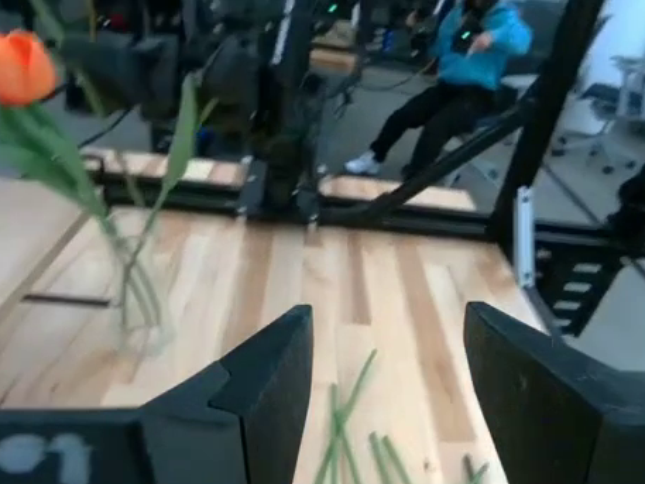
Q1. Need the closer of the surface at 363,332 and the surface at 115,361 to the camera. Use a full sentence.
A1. Comparing the surface at 363,332 and the surface at 115,361, the smaller distance from the camera belongs to the surface at 115,361.

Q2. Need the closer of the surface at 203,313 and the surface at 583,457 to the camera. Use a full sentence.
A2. Comparing the surface at 203,313 and the surface at 583,457, the smaller distance from the camera belongs to the surface at 583,457.

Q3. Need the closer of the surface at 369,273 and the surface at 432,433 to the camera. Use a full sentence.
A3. Comparing the surface at 369,273 and the surface at 432,433, the smaller distance from the camera belongs to the surface at 432,433.

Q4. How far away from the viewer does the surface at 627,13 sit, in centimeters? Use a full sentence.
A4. The surface at 627,13 has a depth from the camera of 334.7 cm.

